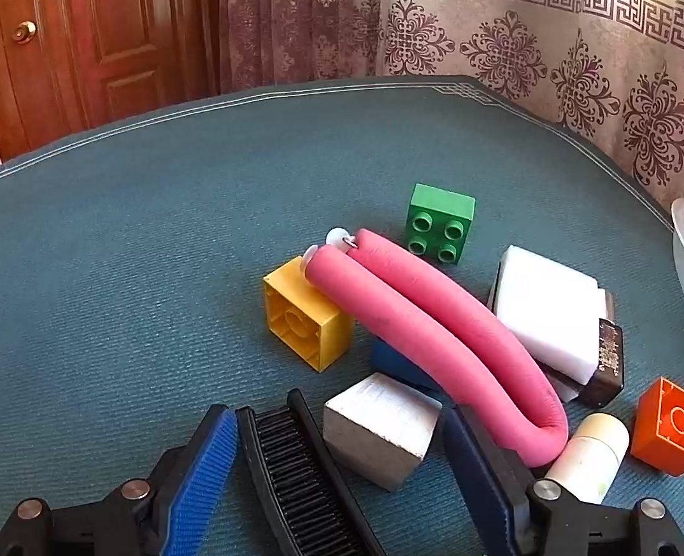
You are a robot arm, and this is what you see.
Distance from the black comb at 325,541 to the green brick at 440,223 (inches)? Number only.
5.8

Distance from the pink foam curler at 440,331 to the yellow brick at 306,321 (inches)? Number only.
1.9

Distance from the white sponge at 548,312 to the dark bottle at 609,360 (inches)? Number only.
1.4

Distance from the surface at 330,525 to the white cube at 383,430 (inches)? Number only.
1.3

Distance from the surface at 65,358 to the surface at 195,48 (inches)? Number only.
47.1

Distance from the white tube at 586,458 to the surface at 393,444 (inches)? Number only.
2.8

